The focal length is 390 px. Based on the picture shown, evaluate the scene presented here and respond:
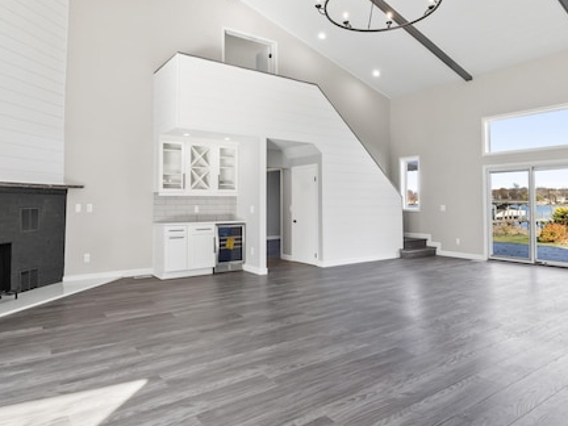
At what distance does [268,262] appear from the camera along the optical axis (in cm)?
800

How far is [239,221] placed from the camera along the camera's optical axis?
6.84 meters

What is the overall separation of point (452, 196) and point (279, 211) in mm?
4040

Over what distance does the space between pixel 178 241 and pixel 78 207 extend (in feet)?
5.19

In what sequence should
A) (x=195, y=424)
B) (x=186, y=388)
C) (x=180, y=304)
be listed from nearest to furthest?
(x=195, y=424) < (x=186, y=388) < (x=180, y=304)

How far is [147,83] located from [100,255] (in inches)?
116

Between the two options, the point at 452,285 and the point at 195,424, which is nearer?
the point at 195,424

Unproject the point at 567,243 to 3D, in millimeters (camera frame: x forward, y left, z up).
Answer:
(7119, -5226, -557)

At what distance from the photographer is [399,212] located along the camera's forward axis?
8558 mm

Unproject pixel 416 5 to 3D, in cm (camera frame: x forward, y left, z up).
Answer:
(643, -228, 357)

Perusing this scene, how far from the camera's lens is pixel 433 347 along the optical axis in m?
3.27

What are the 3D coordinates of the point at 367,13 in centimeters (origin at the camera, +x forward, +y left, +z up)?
(701, -156, 374)

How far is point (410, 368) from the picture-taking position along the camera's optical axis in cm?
287

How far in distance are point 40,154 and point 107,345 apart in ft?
11.4

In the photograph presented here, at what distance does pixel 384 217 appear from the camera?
831cm

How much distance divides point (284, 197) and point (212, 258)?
2580 mm

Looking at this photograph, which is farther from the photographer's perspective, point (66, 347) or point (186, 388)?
point (66, 347)

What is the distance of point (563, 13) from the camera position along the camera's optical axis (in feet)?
19.6

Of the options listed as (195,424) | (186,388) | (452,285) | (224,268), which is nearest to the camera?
(195,424)

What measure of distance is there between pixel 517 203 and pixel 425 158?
225cm

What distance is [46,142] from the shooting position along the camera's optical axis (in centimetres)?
556

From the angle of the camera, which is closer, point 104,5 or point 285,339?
point 285,339

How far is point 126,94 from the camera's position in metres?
6.28
